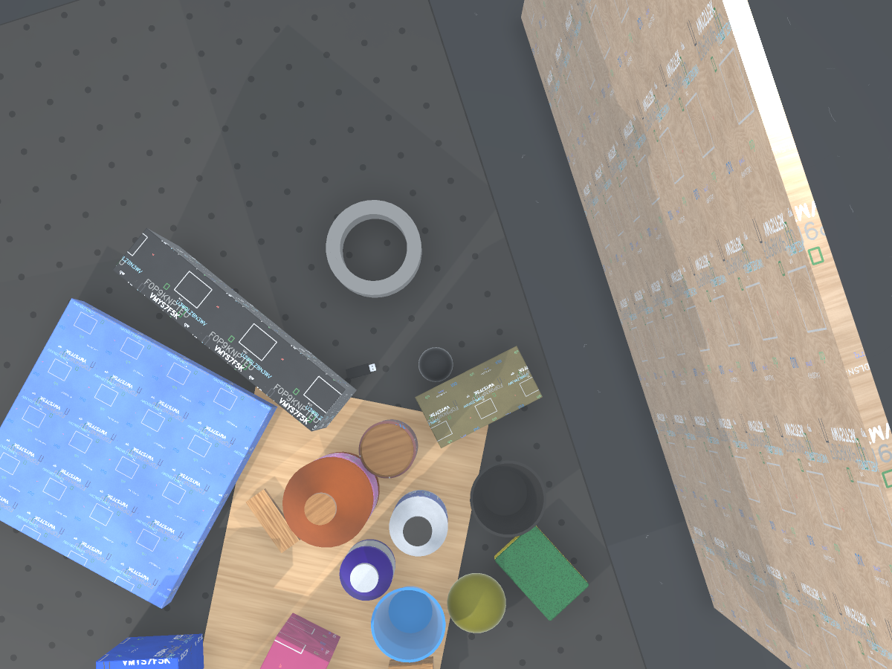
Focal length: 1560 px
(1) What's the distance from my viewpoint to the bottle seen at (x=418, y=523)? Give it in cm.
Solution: About 161 cm.
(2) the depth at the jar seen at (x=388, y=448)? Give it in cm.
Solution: About 166 cm.
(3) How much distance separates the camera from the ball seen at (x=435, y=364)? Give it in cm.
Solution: About 177 cm.
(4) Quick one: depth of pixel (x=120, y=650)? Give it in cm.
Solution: About 170 cm.
